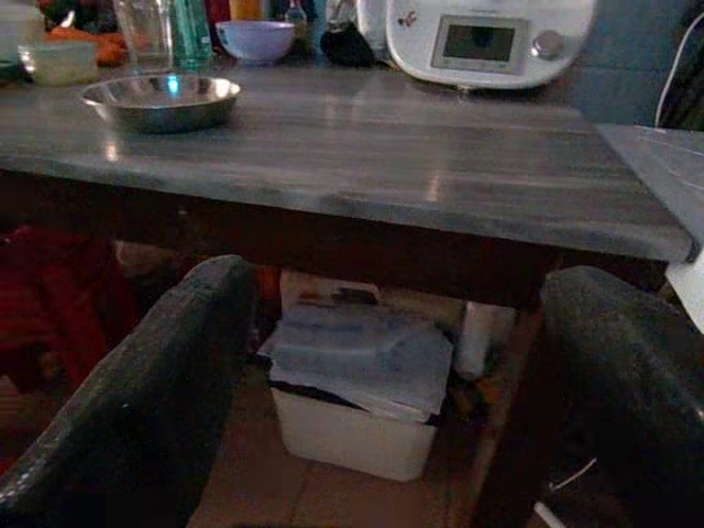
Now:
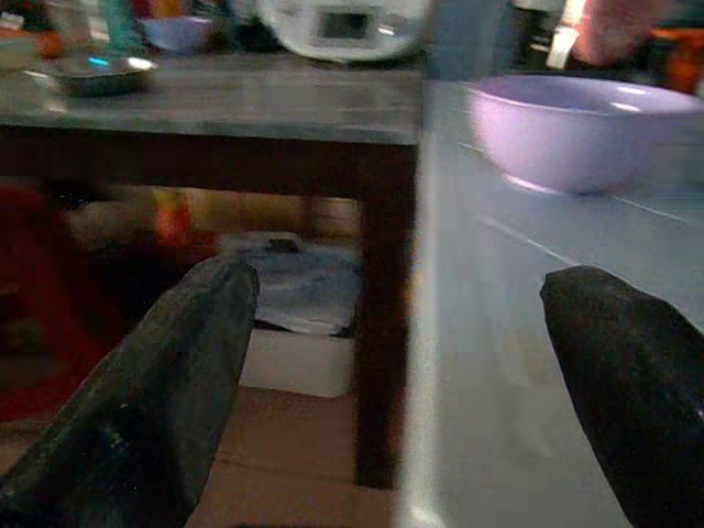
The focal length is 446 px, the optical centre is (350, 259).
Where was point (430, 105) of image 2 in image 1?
[645, 175]
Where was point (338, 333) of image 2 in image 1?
[425, 421]
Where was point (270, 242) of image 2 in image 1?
[340, 290]
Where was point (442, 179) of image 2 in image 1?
out of view
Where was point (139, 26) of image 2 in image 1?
[211, 30]
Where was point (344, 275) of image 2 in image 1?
[433, 339]
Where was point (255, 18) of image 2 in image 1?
[348, 24]
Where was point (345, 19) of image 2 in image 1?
[482, 34]
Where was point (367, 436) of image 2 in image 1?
out of view
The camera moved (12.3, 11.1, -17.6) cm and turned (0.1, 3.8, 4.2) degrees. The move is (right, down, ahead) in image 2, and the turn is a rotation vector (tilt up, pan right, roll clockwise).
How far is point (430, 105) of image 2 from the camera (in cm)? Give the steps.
Match in image 1: (645, 175)
Lens distortion: small
With the camera's turn undone = (645, 175) rotated by (-0.1, -3.8, -4.2) degrees = (598, 160)
Shift in x = 598 - 430 = 168 px
Pixels from centre = 598 - 350 = 248 px
Depth = (focal length · move right - pixels from centre · move ahead) / shift = (446 · 12.3 - 248 · (-17.6)) / 168 = (5485.8 - (-4364.8)) / 168 = 9850.6 / 168 = 58.6 cm
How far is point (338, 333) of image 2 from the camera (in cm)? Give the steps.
Match in image 1: (425, 421)
Lens distortion: small
With the camera's turn undone = (425, 421) rotated by (-0.1, -3.8, -4.2) degrees = (406, 416)
Shift in y = 416 - 333 = 83 px
Pixels from centre = 416 - 259 = 157 px
Depth = (focal length · move down - pixels from centre · move ahead) / shift = (446 · 11.1 - 157 · (-17.6)) / 83 = (4950.6 - (-2763.2)) / 83 = 7713.8 / 83 = 92.9 cm
